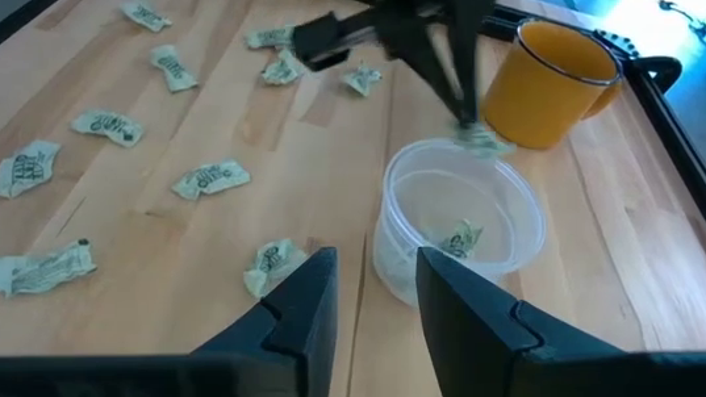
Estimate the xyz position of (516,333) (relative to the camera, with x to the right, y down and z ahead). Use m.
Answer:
(0.025, 0.020, 0.065)

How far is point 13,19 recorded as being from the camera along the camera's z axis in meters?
0.41

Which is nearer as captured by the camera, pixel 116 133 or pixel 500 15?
pixel 116 133

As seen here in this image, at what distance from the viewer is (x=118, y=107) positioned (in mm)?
367

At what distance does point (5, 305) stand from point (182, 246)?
0.10 m

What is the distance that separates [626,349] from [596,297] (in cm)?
4.3

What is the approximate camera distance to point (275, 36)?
1.588ft

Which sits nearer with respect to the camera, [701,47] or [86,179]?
[86,179]

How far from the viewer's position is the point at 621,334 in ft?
1.10

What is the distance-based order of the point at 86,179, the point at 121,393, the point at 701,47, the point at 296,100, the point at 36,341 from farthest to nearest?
1. the point at 701,47
2. the point at 296,100
3. the point at 86,179
4. the point at 36,341
5. the point at 121,393

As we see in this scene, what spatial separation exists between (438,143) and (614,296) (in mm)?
207

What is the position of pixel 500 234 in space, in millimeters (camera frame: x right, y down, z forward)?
(104, 25, 304)

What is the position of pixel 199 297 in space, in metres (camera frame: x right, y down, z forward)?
(-0.101, 0.065, 0.278)

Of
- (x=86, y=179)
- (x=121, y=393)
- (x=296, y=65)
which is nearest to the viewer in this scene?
(x=121, y=393)

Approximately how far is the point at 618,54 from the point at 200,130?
0.60 metres

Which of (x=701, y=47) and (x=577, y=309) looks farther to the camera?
(x=701, y=47)

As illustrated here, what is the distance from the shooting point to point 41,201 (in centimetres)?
29.5

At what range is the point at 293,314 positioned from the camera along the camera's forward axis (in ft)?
0.23

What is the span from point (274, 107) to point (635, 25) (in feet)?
12.41

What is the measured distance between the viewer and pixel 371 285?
1.029ft

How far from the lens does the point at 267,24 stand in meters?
0.51

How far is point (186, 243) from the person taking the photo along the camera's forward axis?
0.986 feet

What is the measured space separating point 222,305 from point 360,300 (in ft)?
0.31
